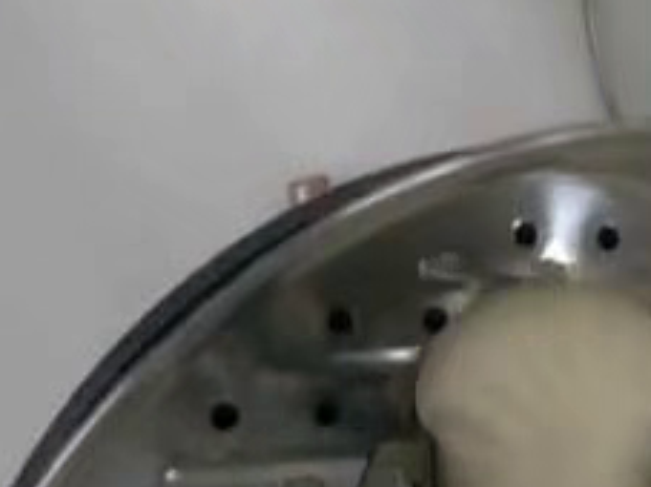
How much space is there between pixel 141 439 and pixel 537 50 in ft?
0.843

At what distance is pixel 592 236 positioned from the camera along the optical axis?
10.13 inches

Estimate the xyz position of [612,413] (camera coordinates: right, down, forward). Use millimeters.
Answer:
(69, 41, 219)

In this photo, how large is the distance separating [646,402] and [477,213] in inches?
2.57

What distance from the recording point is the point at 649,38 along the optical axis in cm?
41.1

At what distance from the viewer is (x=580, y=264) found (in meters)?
0.259

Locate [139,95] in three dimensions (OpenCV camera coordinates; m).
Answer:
(-0.069, -0.056, 0.381)

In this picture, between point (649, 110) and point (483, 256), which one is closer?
point (483, 256)

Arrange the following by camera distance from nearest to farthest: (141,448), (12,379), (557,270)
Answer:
(141,448) → (557,270) → (12,379)

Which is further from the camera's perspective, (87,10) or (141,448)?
(87,10)

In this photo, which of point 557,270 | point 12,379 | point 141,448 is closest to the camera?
point 141,448

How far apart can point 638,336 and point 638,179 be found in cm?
5.0

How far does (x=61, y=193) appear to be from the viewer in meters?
0.377

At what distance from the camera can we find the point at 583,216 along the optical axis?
257 millimetres

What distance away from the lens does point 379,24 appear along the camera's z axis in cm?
39.6

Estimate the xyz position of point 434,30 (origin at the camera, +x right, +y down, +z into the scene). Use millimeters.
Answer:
(47, -91, 400)

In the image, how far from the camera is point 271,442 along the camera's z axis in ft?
0.802

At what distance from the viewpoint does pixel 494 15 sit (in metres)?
0.404

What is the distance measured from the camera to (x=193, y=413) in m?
0.234

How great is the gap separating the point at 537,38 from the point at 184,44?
0.486 feet

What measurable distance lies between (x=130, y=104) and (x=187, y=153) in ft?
0.090

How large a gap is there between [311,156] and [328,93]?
2.7 cm

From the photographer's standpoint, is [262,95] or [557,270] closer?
[557,270]
